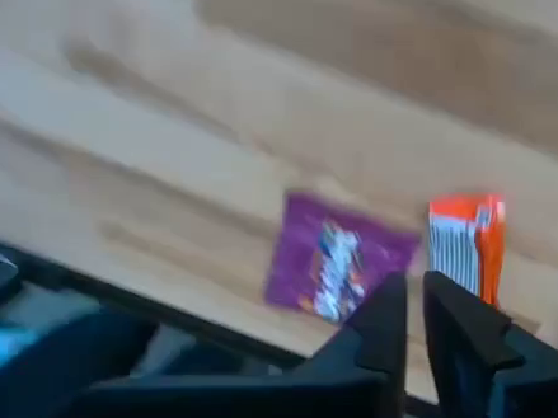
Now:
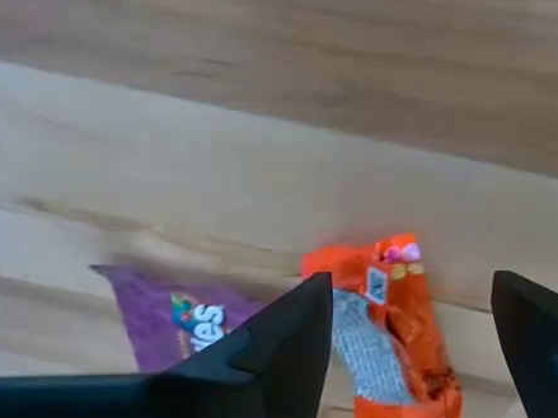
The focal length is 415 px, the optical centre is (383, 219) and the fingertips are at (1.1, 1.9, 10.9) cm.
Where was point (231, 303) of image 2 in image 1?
[367, 232]
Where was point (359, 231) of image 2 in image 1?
[467, 187]
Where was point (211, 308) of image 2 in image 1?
[350, 235]
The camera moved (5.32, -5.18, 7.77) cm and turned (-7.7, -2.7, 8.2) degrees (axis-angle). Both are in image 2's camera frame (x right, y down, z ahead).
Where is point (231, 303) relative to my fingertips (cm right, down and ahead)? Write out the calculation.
In image 1: (367, 232)
Lens distortion: small
With the camera's turn undone = (367, 232) rotated by (7.7, 2.7, -8.2) degrees = (385, 177)
Parallax in x = 385 − 231 = 154 px
Pixels from centre = 385 − 383 = 2 px
Depth = (focal length × move right − pixels from centre × move ahead) ÷ parallax = (415 × 5.32 − 2 × 7.77) ÷ 154 = (2207.8 − 15.54) ÷ 154 = 2192.26 ÷ 154 = 14.2 cm
Right of the camera = (x − centre x) × depth ÷ focal length = (231 − 383) × 14.2 ÷ 415 = -5.2 cm
Down from the camera = (y − centre y) × depth ÷ focal length = (303 − 219) × 14.2 ÷ 415 = 2.9 cm
Offset = (right, down, depth) − fingertips = (-5.2, 2.9, 14.2) − (1.1, 1.9, 10.9) = (-6.3, 1.0, 3.3) cm
Between the fingers? no
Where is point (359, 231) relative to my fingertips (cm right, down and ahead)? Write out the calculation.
In image 1: (467, 187)
Lens distortion: small
With the camera's turn undone = (467, 187) rotated by (7.7, 2.7, -8.2) degrees = (480, 116)
Parallax in x = 480 − 359 = 121 px
Pixels from centre = 480 − 383 = 97 px
Depth = (focal length × move right − pixels from centre × move ahead) ÷ parallax = (415 × 5.32 − 97 × 7.77) ÷ 121 = (2207.8 − 753.69) ÷ 121 = 1454.11 ÷ 121 = 12.0 cm
Right of the camera = (x − centre x) × depth ÷ focal length = (359 − 383) × 12.0 ÷ 415 = -0.7 cm
Down from the camera = (y − centre y) × depth ÷ focal length = (231 − 219) × 12.0 ÷ 415 = 0.3 cm
Offset = (right, down, depth) − fingertips = (-0.7, 0.3, 12.0) − (1.1, 1.9, 10.9) = (-1.8, -1.6, 1.1) cm
Between the fingers? no
